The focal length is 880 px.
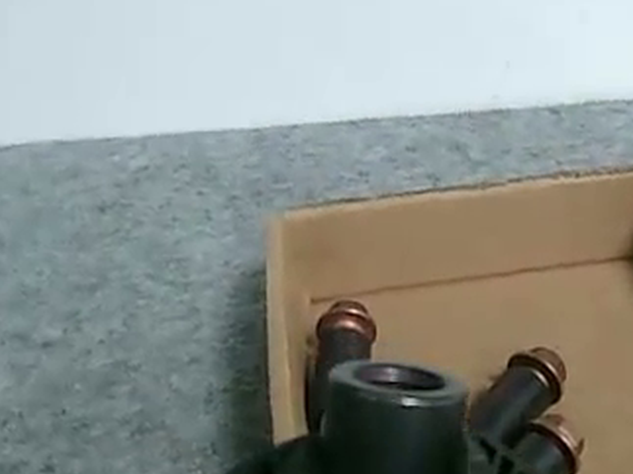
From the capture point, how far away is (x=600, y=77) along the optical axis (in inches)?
17.51

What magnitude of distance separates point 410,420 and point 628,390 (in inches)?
7.31

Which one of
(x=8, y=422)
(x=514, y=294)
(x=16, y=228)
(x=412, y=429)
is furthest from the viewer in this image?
(x=16, y=228)

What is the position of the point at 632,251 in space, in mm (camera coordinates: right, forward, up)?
(121, 329, -5)

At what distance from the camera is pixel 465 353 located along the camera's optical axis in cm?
29.9

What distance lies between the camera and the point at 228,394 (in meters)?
0.30

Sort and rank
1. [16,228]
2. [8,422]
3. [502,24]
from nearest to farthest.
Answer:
1. [8,422]
2. [16,228]
3. [502,24]

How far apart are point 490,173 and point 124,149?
182 millimetres

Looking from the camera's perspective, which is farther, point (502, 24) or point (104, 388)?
point (502, 24)

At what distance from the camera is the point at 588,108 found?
44.6 centimetres

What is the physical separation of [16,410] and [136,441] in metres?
0.05

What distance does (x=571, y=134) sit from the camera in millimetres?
426

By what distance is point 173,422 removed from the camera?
29.1 cm

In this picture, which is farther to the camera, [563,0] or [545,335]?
[563,0]

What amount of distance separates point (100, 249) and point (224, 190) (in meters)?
0.06

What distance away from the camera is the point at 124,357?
0.32 metres

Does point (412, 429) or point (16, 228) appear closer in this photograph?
point (412, 429)

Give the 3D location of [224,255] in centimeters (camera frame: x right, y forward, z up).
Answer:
(-3.7, 36.8, -0.8)

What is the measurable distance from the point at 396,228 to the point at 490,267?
42 mm

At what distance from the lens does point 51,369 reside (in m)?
0.32

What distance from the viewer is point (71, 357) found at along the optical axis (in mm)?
325

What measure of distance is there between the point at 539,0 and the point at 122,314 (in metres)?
0.24

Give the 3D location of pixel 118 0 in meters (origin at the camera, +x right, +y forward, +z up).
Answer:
(-0.090, 0.431, 0.108)
